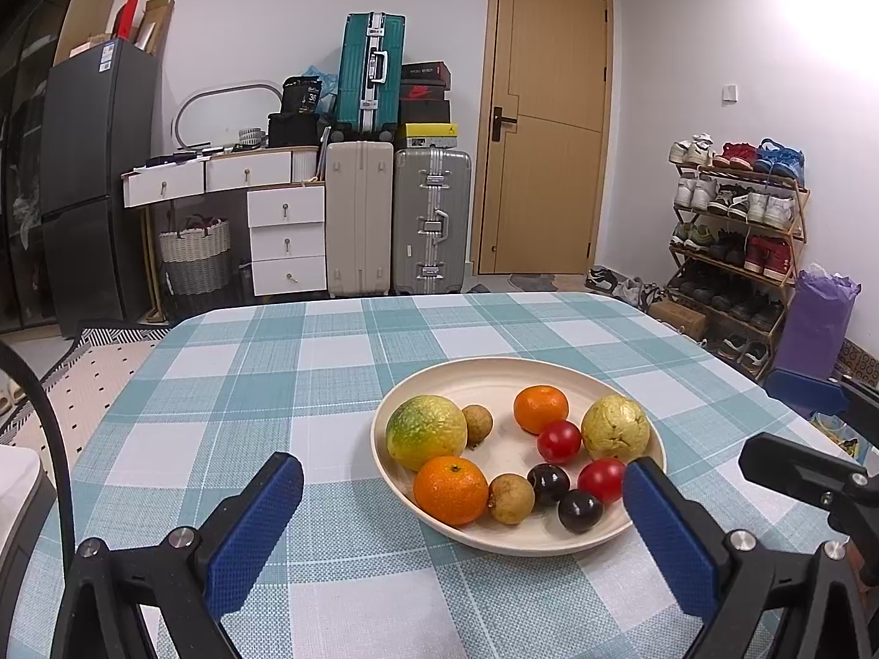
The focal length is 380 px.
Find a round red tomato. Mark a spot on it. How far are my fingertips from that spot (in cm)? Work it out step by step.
Where the fingertips would meet: at (461, 446), depth ≈ 13.1 cm
Round red tomato: at (559, 439), depth ≈ 27.3 cm
Ahead = object depth − fingertip depth = 27.3 − 13.1 = 14.2 cm
Right of the fingertips ≈ 7.3 cm
Down from the fingertips ≈ 3.5 cm
Distance = √(ahead² + right² + down²) = √(14.2² + 7.3² + 3.5²) = 16.3 cm
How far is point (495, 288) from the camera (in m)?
2.29
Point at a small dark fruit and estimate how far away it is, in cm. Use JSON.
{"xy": [580, 510], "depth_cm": 21.3}
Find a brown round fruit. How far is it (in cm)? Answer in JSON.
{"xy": [511, 495], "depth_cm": 22.1}
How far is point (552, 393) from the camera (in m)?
0.31
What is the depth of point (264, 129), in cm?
163.2
